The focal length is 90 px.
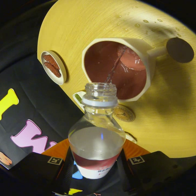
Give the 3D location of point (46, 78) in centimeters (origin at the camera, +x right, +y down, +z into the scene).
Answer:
(-42.1, -19.0, 62.5)

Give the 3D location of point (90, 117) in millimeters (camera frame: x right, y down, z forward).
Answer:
(-7, 22, 87)

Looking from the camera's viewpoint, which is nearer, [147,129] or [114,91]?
[114,91]

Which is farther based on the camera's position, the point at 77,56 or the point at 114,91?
the point at 77,56

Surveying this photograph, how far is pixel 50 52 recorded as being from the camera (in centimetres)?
29.6

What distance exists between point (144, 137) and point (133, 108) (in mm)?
215

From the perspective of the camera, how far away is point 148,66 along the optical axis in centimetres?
7.4

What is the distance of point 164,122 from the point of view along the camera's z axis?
0.684 ft

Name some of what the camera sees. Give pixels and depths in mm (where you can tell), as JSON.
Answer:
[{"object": "bottle", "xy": [96, 130]}, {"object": "small saucer", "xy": [53, 67], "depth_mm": 359}, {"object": "round wooden table", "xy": [182, 114]}, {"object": "dark round coaster", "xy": [180, 50]}, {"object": "cup", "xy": [116, 69]}]

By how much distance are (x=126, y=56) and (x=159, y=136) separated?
352 mm

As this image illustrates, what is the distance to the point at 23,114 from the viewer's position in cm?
46.9

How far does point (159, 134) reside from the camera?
25.2 cm

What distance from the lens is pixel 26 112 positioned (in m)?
0.49

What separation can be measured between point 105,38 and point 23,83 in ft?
2.50

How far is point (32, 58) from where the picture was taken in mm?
611

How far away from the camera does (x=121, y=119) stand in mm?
348

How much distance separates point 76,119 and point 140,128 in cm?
46.2

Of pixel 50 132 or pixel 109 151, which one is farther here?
pixel 50 132
